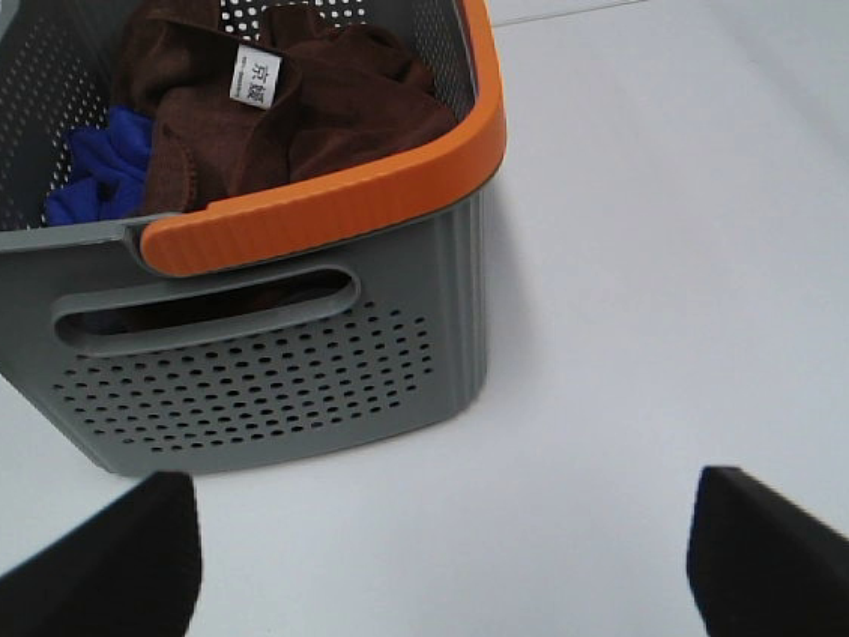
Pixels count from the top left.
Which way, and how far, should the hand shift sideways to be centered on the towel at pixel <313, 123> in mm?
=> left 75 mm
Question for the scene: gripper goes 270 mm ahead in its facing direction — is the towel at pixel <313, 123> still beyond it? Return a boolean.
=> true
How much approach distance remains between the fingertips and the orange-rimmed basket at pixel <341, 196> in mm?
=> 160 mm
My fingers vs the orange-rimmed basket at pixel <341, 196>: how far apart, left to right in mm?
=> left 34 mm
